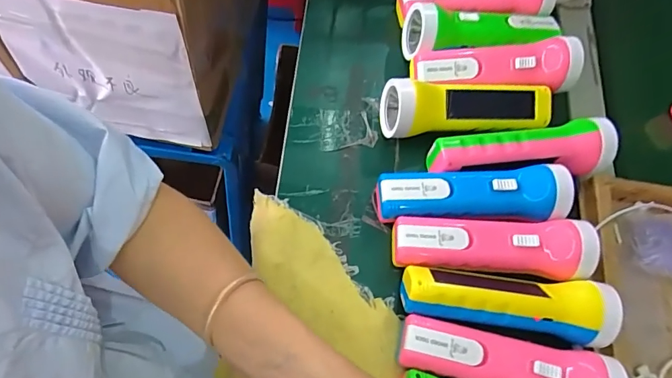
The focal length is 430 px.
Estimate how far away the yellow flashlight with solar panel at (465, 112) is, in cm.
41.6
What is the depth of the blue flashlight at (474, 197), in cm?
38.1
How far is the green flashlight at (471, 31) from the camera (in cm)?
44.2
